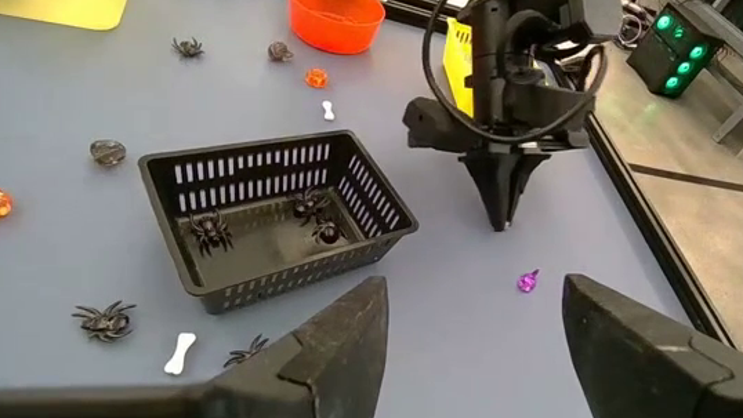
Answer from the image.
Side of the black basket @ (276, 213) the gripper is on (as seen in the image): right
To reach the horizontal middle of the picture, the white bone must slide right.
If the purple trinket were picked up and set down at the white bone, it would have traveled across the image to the left.
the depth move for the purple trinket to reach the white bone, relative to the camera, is closer
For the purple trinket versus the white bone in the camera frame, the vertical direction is up.
